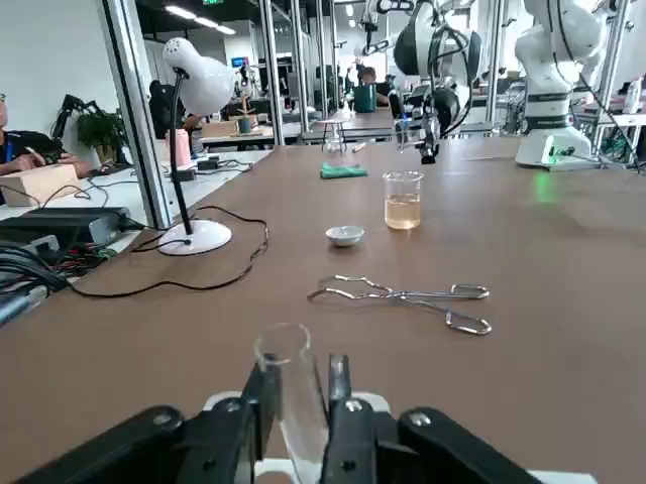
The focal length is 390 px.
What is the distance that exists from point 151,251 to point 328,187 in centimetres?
53.8

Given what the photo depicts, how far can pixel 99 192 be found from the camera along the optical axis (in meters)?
1.31

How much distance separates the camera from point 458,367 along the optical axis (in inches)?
15.11

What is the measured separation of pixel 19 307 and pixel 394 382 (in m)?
0.54

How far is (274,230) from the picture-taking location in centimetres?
80.4

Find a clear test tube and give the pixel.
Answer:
[292, 388]

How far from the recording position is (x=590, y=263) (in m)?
0.57

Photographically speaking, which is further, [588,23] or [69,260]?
[588,23]

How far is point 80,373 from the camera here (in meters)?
0.41

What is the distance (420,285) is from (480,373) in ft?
0.61

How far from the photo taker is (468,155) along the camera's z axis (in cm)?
141.0

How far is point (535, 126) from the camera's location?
1.16 metres

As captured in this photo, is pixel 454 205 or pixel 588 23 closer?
pixel 454 205

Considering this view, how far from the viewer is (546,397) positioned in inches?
13.40

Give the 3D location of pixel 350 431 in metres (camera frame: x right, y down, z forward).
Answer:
(0.006, 0.045, 0.096)

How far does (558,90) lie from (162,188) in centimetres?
108.6

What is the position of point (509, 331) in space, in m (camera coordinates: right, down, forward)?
(0.205, 0.093, 0.432)

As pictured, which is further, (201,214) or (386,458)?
(201,214)
